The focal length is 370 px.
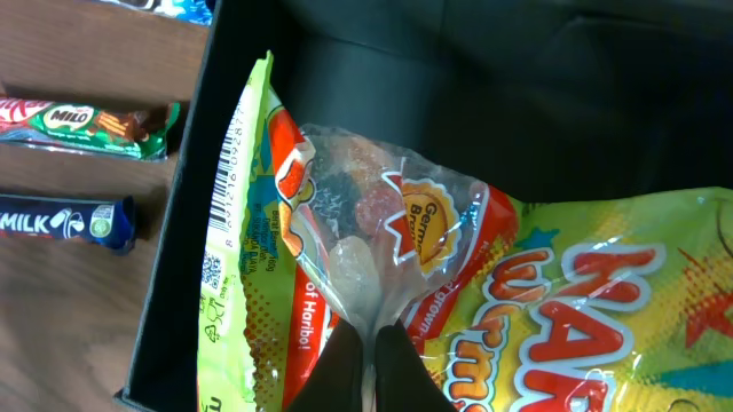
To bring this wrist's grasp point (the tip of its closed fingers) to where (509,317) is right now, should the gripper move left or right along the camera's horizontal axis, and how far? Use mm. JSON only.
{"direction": "right", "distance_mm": 53}

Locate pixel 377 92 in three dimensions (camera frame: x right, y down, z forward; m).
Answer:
(0.008, -0.060, 0.199)

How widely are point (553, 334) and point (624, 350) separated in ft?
0.076

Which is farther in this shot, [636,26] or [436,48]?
[436,48]

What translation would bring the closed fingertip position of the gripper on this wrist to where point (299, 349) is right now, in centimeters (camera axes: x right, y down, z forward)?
(-1.7, 0.4, 0.4)

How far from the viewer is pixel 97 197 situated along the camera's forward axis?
0.233 meters

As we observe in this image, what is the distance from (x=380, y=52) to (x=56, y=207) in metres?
0.203

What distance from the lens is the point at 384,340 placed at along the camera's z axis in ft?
0.248

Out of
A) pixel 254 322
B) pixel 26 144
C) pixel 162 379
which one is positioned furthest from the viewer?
pixel 26 144

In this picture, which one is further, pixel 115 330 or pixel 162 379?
pixel 115 330

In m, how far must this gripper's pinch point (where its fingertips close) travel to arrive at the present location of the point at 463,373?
0.054

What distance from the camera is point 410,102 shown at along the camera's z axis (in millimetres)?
197

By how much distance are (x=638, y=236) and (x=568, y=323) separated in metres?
0.046

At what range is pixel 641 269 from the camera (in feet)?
0.441

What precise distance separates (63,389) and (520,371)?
0.287 metres

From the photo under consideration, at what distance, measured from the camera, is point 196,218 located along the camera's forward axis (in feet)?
0.494

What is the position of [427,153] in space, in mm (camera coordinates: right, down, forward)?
(34, -27, 197)

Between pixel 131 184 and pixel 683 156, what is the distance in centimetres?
30.0

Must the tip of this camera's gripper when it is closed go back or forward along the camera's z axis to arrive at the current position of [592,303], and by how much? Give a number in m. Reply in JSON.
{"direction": "forward", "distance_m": 0.037}

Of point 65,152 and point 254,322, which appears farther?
point 65,152

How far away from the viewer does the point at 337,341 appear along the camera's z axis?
0.075 metres

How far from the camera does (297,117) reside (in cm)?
20.5

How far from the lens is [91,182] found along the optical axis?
0.766 ft

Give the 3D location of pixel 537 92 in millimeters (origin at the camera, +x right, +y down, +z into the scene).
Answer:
(88, -56, 185)

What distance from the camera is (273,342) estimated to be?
96 millimetres

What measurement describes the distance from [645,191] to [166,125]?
0.836ft

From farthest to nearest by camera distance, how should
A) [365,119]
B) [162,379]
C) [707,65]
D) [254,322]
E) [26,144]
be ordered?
1. [26,144]
2. [365,119]
3. [162,379]
4. [707,65]
5. [254,322]
